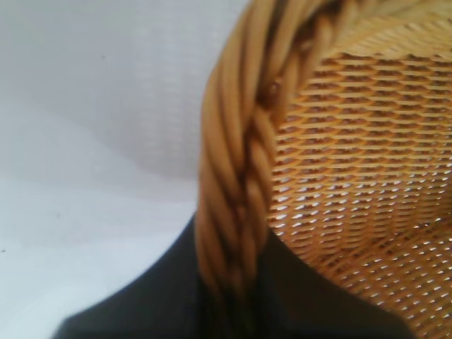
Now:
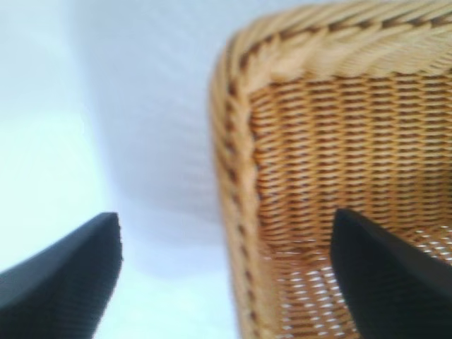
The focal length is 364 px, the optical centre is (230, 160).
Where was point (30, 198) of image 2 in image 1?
out of view
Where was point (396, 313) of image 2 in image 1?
on the gripper
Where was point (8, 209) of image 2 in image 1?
out of view
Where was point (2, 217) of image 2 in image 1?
out of view
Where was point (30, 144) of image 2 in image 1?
out of view
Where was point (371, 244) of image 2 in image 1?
on the gripper
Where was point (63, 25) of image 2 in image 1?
out of view
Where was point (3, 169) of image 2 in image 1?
out of view
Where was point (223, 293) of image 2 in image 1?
hidden
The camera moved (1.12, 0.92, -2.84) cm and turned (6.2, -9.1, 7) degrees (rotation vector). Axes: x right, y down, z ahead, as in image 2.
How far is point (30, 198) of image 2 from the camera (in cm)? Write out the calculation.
Match in image 1: out of view, so can't triangulate
Depth ~ 23.1 cm
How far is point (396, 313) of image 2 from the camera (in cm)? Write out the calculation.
Match in image 1: it moves with the camera, so can't triangulate
Depth ~ 8.4 cm
